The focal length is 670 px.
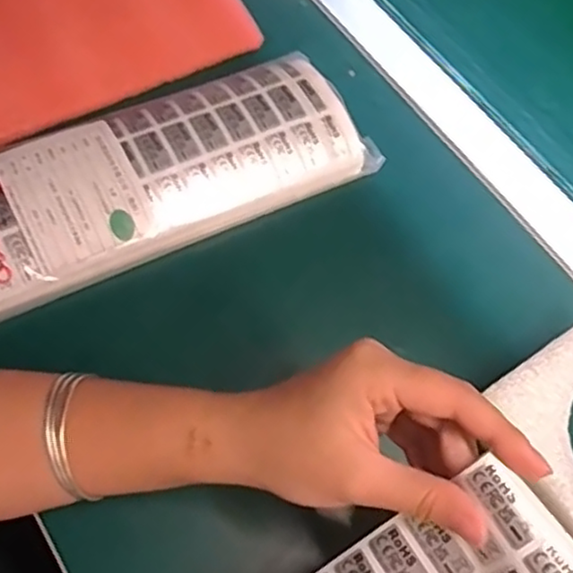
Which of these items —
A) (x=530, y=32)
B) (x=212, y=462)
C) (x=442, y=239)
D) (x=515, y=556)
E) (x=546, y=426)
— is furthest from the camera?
(x=530, y=32)

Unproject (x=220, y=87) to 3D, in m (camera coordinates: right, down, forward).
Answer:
(-0.045, -0.134, 0.446)

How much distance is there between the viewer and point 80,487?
32.2 cm

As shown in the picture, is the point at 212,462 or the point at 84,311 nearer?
the point at 212,462

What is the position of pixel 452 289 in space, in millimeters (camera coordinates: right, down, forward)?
(111, 2, 454)

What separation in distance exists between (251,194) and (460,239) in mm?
144

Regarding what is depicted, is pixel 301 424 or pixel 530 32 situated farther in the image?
pixel 530 32

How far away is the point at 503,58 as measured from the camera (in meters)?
1.154

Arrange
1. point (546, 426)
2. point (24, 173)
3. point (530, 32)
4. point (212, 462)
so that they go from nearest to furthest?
point (212, 462), point (546, 426), point (24, 173), point (530, 32)

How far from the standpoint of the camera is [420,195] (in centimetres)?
45.6

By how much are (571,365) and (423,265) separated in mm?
119

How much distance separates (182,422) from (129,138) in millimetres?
201

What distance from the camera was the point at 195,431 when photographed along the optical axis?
0.304 metres

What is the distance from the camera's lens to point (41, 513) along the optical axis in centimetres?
34.0

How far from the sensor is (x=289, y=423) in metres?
0.288

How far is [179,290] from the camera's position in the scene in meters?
0.427

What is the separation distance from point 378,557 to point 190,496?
0.379 feet

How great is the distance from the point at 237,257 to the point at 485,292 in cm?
16.8

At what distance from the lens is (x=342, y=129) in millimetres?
442

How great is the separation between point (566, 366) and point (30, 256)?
308 millimetres

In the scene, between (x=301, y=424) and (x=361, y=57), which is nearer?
(x=301, y=424)

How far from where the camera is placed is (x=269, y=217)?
1.442ft

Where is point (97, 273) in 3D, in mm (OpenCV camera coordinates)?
(-115, -8, 403)
